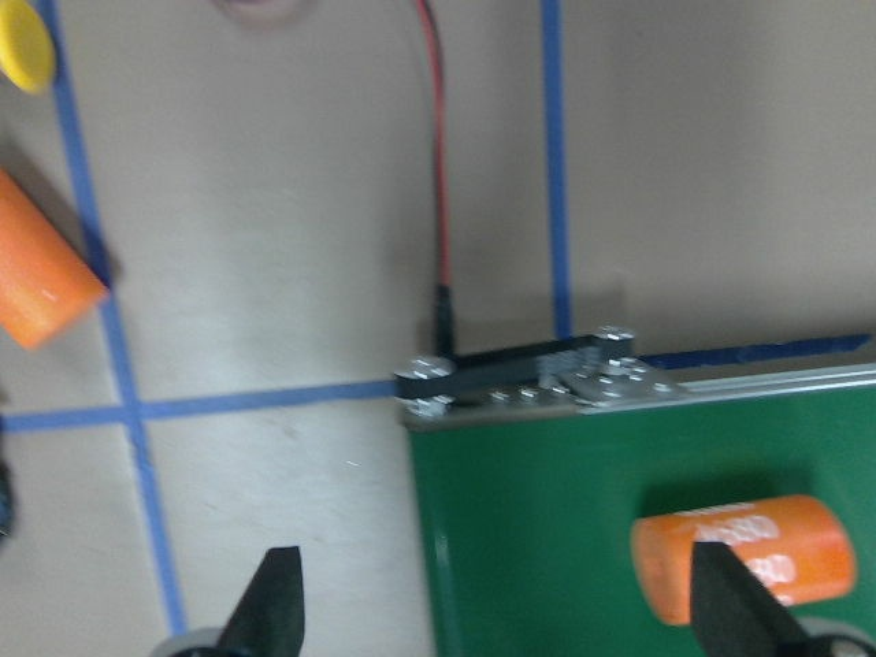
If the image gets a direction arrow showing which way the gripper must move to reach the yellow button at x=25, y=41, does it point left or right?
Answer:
left
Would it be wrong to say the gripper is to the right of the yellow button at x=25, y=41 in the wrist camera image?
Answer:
no
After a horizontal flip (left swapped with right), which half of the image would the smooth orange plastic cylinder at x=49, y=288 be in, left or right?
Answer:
right
